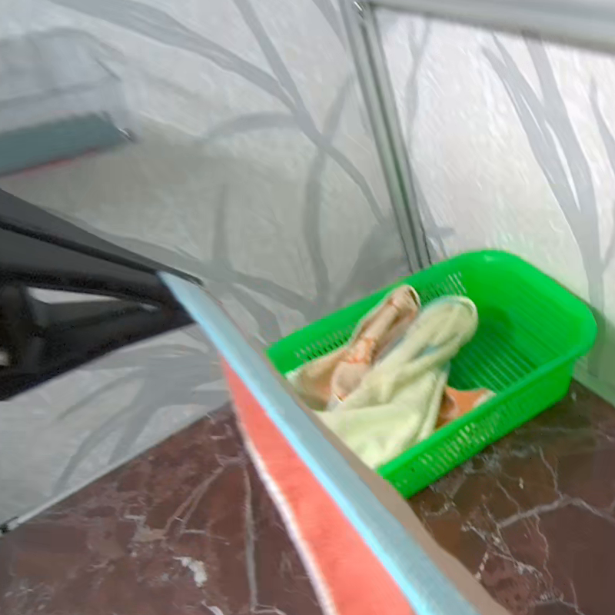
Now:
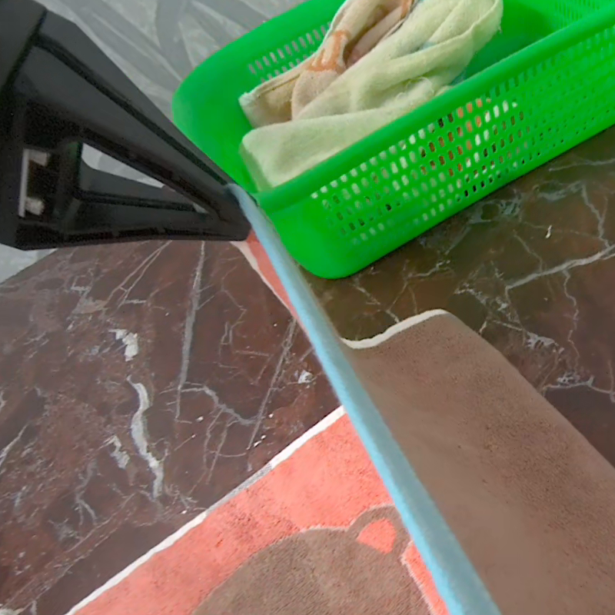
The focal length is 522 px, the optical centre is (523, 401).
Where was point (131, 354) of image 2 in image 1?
[200, 580]
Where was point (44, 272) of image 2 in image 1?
[91, 500]
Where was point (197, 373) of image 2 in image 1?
[266, 597]
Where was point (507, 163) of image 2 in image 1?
[489, 431]
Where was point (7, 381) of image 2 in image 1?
[79, 607]
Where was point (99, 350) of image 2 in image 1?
[169, 577]
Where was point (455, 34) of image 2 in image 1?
[448, 341]
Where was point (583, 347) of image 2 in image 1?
[554, 572]
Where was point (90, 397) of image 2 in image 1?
out of view
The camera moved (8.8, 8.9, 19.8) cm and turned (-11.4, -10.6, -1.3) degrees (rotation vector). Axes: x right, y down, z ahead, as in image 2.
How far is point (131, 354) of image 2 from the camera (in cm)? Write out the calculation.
Same point in image 1: (200, 580)
Lens distortion: small, but non-square pixels can throw off triangulation
Estimated depth: about 42.5 cm
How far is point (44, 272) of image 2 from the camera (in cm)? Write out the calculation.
Same point in image 1: (91, 500)
Lens distortion: small, but non-square pixels can throw off triangulation
Estimated depth: about 52.9 cm
